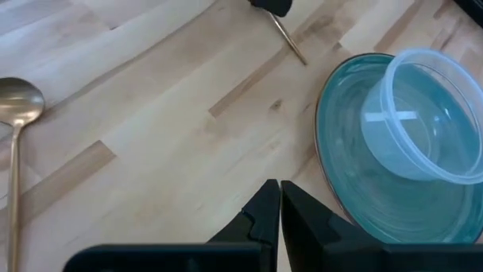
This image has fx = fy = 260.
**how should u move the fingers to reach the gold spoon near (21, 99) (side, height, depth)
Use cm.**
left: 20.9 centimeters, up: 1.9 centimeters and forward: 11.8 centimeters

